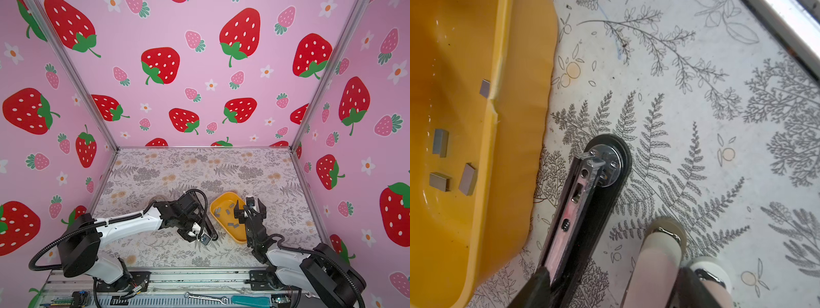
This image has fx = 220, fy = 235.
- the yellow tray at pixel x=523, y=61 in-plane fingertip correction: left by 5 centimetres and up by 7 centimetres
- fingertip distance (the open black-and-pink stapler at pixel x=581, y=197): 6 centimetres
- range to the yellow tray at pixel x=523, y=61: 14 centimetres
